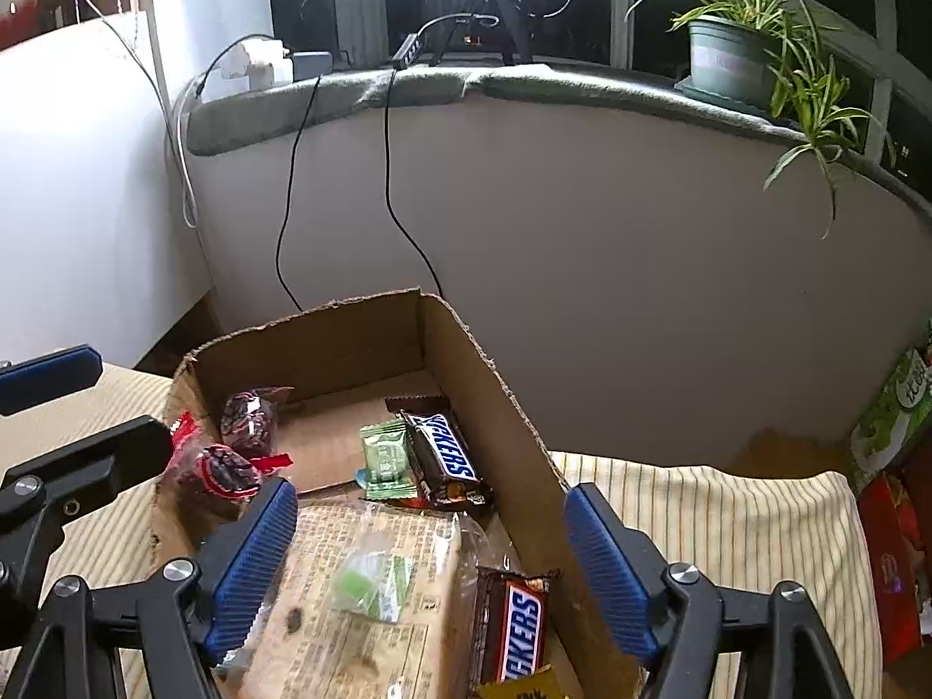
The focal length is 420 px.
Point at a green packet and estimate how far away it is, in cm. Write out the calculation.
Position in the image: (384, 441)
Edge pixels: (365, 461), (409, 458)
Size in the image = √((409 − 365)² + (461 − 458)²) = 44 px
Actual size ≈ 2.3 cm
Depth = focal length × actual size ÷ size in the image = 420 × 2.3 ÷ 44 = 22.0 cm
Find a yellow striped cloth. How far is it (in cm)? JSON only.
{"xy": [749, 534], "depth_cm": 17.8}
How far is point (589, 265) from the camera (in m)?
0.46
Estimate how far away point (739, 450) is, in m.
0.57
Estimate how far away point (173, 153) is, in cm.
50.2
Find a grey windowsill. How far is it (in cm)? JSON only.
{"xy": [240, 120], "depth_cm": 44.6}
